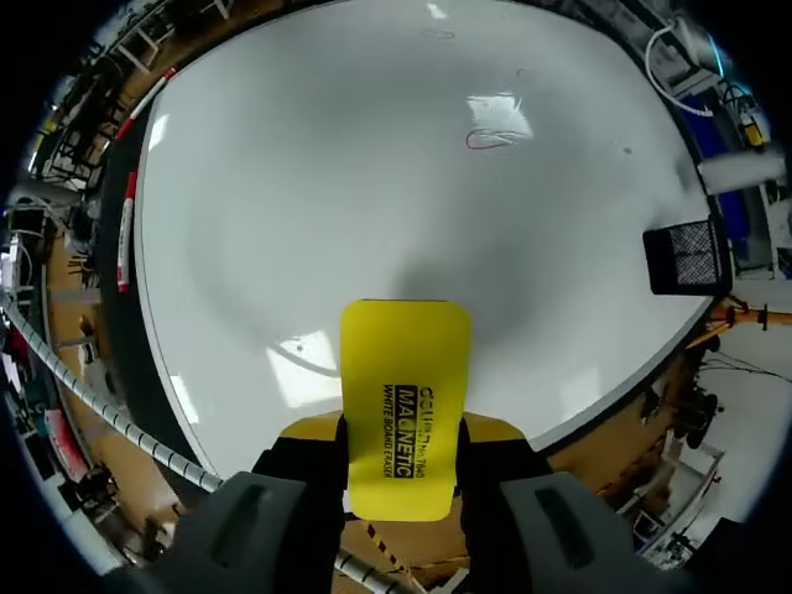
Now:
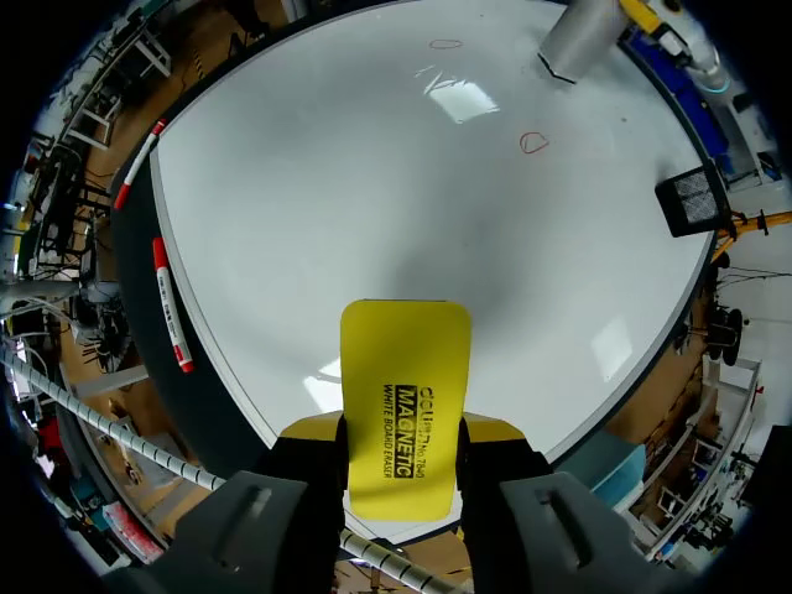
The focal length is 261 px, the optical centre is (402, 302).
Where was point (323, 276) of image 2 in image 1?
[225, 233]
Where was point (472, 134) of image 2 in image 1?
[411, 120]
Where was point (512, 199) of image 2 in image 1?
[429, 193]
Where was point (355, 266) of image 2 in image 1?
[250, 229]
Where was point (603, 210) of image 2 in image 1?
[557, 233]
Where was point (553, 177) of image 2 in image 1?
[496, 180]
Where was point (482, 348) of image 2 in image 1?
hidden
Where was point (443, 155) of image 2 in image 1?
[369, 136]
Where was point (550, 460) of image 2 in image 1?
hidden
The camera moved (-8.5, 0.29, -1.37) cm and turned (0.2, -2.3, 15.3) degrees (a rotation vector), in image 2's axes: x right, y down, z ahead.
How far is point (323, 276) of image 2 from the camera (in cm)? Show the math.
Same point in image 1: (225, 233)
Lens distortion: too large to triangulate
Estimated depth ≈ 18.6 cm
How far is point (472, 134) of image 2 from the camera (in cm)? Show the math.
Same point in image 1: (411, 120)
Lens distortion: too large to triangulate
Estimated depth ≈ 18.6 cm
